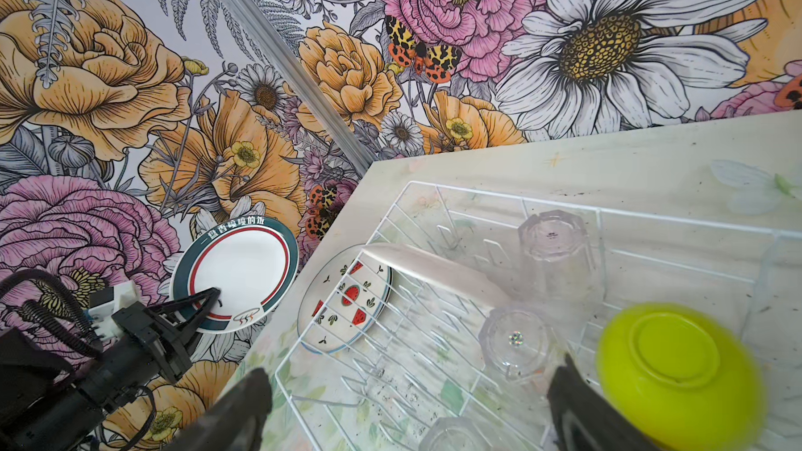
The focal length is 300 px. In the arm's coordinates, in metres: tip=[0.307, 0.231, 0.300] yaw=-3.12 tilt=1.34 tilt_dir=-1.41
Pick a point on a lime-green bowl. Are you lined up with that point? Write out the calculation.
Lime-green bowl: pixel (679, 374)
Going straight down, the gripper lands: below the image
Gap right in the image ~ 0.106 m
Gap up in the image ~ 0.050 m
Image right, in the arm's axes = (cos(yaw), sin(yaw)) = (cos(-3.12), sin(-3.12)) = (-1.000, -0.022)
Image up, in the arm's axes = (-sin(yaw), cos(yaw)) = (0.022, -1.000)
Move = gap right * image right + gap up * image up = 0.106 * (-1.000, -0.022) + 0.050 * (0.022, -1.000) = (-0.105, -0.052) m
New position = tip + move = (0.307, 0.231) + (-0.105, -0.052) = (0.202, 0.179) m
Length of the move = sqrt((-0.105)**2 + (-0.052)**2) = 0.117 m
Lined up (within 0.02 m)? 0.117 >= 0.02, so no
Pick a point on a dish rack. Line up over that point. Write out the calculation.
Dish rack: pixel (406, 347)
Going straight down, the gripper lands: below the image
Gap right in the image ~ -0.174 m
Gap up in the image ~ 0.171 m
Image right, in the arm's axes = (cos(yaw), sin(yaw)) = (cos(-3.12), sin(-3.12)) = (-1.000, -0.022)
Image up, in the arm's axes = (-sin(yaw), cos(yaw)) = (0.022, -1.000)
Move = gap right * image right + gap up * image up = -0.174 * (-1.000, -0.022) + 0.171 * (0.022, -1.000) = (0.178, -0.167) m
New position = tip + move = (0.307, 0.231) + (0.178, -0.167) = (0.485, 0.064) m
Length of the move = sqrt(0.178**2 + (-0.167)**2) = 0.244 m
Lined up already (within 0.02 m)? 0.244 >= 0.02, so no
